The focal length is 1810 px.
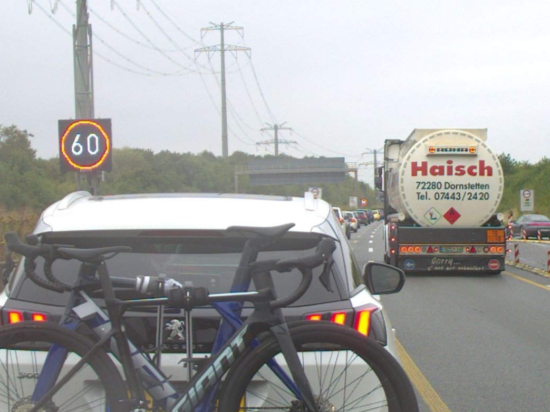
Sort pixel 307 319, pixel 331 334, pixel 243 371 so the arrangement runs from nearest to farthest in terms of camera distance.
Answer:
pixel 243 371
pixel 307 319
pixel 331 334

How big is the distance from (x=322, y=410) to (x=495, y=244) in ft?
113

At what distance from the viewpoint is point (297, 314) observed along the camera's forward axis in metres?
6.09

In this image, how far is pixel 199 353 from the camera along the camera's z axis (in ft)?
21.1

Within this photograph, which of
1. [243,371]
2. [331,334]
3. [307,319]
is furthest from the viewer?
[331,334]

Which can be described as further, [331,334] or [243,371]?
[331,334]

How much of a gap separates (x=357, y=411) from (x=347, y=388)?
0.30 feet

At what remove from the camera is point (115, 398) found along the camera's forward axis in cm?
662

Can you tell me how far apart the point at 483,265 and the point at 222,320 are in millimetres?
34575

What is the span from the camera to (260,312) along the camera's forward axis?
605 cm

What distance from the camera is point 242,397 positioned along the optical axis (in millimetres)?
5986

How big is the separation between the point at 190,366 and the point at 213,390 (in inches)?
25.1

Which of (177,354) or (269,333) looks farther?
(177,354)

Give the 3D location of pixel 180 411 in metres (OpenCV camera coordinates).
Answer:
(-0.33, 0.71, 6.28)

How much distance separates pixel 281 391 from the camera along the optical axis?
664 cm

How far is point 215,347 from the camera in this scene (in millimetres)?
6631

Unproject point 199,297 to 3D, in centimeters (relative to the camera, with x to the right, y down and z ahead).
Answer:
(-29, 35, 703)

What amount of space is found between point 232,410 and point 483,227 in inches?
1352

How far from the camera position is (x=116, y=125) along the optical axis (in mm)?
38399

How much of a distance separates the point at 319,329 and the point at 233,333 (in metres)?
0.54

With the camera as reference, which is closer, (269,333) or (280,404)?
(269,333)

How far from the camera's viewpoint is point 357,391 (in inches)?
265

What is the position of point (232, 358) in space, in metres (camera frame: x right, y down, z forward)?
(-0.15, 0.53, 6.28)
